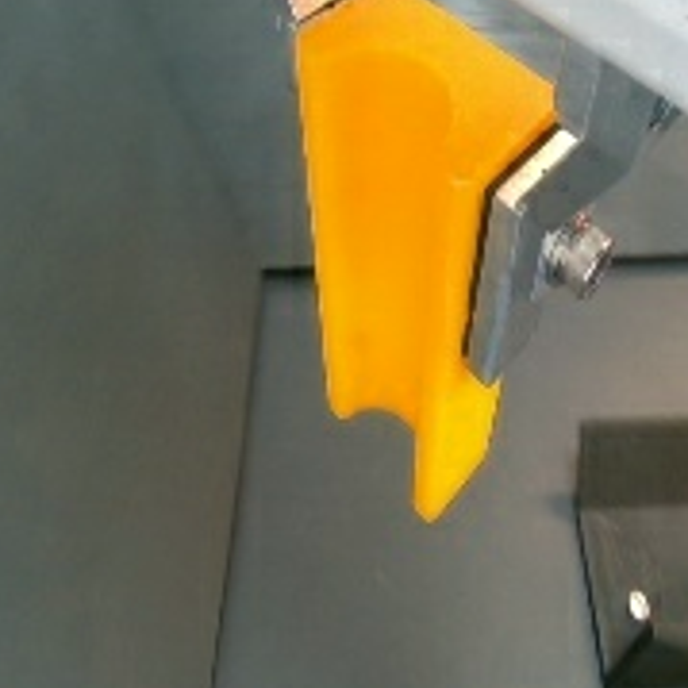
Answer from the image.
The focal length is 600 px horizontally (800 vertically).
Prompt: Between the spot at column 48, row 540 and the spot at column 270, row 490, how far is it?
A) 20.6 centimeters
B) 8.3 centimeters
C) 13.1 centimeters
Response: C

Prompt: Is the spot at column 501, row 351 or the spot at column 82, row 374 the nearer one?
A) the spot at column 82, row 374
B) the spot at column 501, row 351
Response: B

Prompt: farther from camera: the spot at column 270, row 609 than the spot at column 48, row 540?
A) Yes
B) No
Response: A

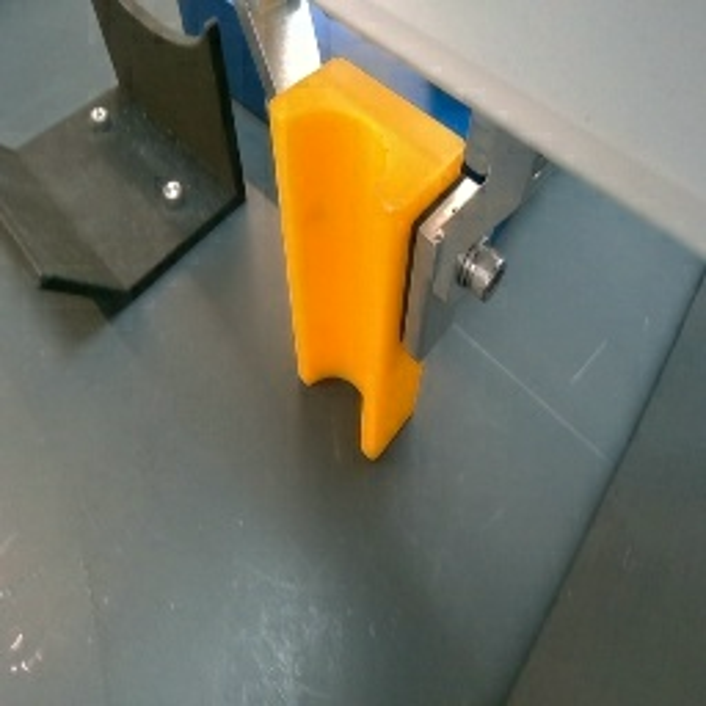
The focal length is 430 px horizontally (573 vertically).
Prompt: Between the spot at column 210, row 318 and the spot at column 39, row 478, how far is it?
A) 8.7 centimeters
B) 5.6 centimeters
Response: A

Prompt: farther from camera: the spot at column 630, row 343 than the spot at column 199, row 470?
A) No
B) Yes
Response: B

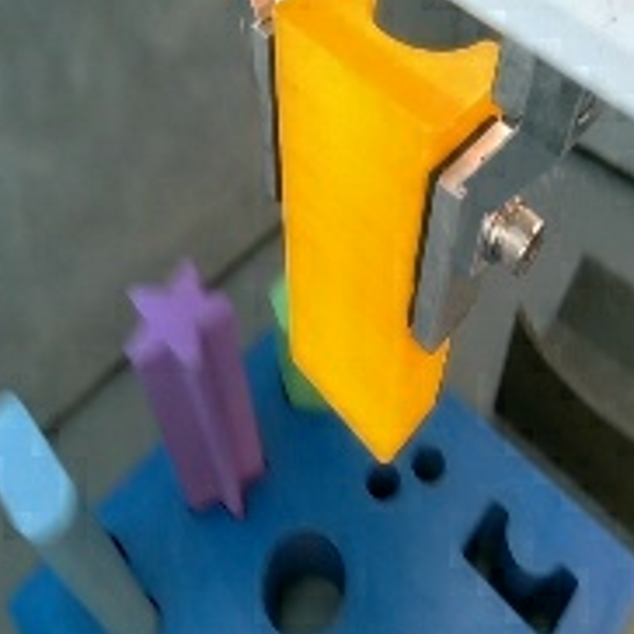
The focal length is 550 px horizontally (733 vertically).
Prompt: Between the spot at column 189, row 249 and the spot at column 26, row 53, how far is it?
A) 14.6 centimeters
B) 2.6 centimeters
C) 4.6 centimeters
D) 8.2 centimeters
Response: A

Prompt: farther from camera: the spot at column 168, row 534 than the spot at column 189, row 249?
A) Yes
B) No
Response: B

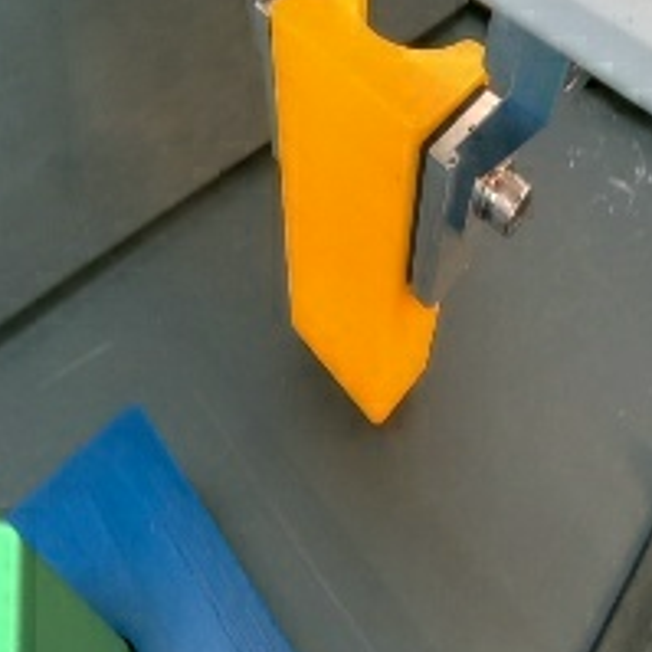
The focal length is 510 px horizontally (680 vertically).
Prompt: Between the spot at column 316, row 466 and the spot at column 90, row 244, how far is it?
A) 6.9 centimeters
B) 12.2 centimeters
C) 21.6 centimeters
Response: B

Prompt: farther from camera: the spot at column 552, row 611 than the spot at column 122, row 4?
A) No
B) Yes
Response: A

